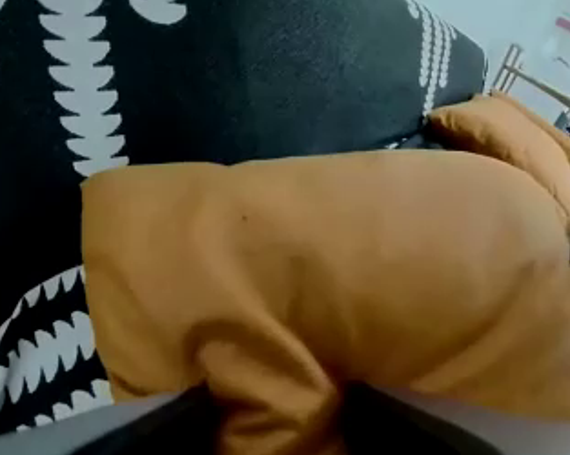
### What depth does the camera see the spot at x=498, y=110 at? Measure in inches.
Around 23.2 inches.

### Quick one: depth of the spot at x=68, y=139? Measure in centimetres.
It's 16.8 centimetres away.

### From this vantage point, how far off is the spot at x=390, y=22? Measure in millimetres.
374 millimetres.

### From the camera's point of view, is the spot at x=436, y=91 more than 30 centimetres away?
yep

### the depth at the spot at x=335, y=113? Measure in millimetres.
That's 372 millimetres.

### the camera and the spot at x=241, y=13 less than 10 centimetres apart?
nope

